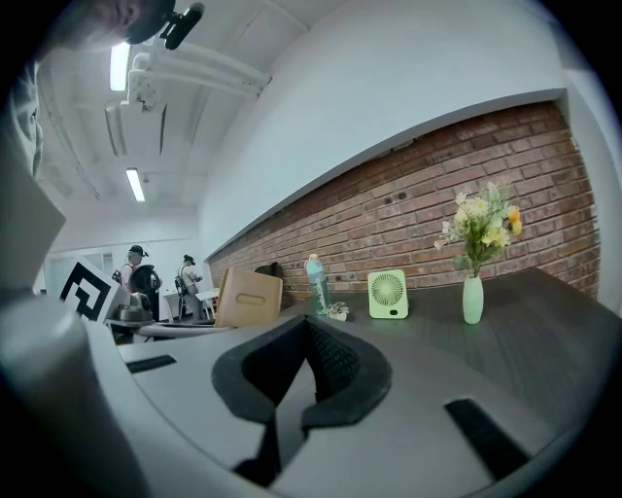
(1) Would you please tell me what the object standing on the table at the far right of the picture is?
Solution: It is a pale green vase holding a bunch of mostly yellow and white flowers.
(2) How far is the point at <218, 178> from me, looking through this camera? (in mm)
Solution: 2051 mm
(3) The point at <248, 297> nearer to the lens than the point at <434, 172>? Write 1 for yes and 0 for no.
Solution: 1
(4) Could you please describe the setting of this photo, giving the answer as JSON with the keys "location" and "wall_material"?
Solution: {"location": "indoors", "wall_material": "brick below a plain white upper section"}
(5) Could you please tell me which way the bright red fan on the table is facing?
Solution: The fan on the table is actually light green rather than bright red, and its front grille is facing the camera.
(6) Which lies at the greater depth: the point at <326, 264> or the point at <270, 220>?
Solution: the point at <270, 220>
